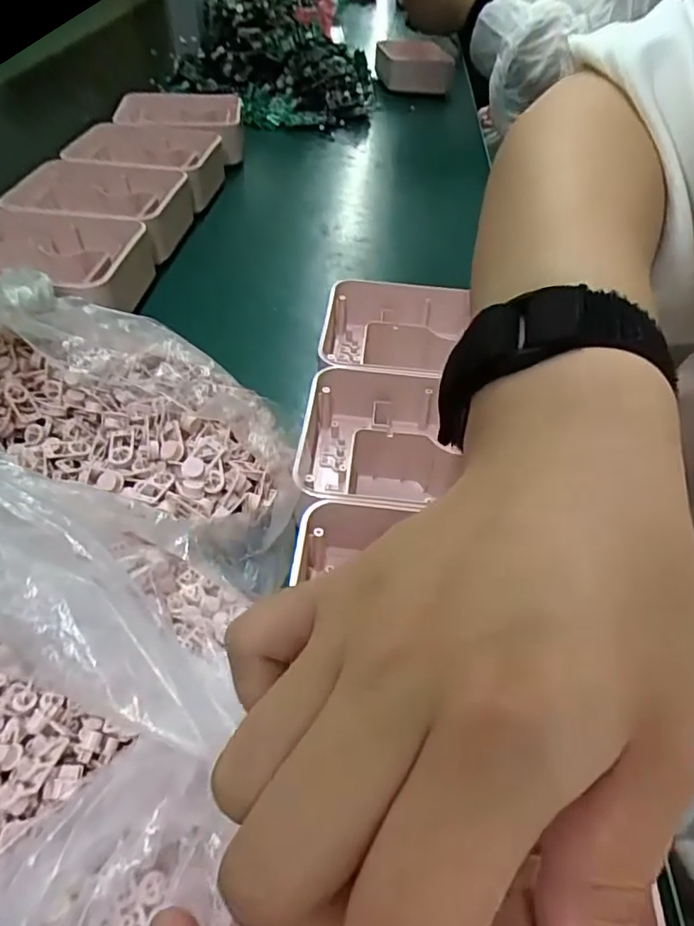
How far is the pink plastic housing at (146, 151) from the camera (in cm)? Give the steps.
Edges: (87, 130), (221, 186)
True size ≈ 13.8 cm
Size in the image = √((221 - 87)² + (186 - 130)²) = 145 px
Focal length ≈ 560 px
Depth = focal length · true size / size in the image = 560 · 13.8 / 145 = 53.3 cm
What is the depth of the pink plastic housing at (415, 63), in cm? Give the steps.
Edges: (375, 66), (455, 66)
True size ≈ 11.7 cm
Size in the image = 455 - 375 = 80 px
Depth = focal length · true size / size in the image = 560 · 11.7 / 80 = 81.9 cm
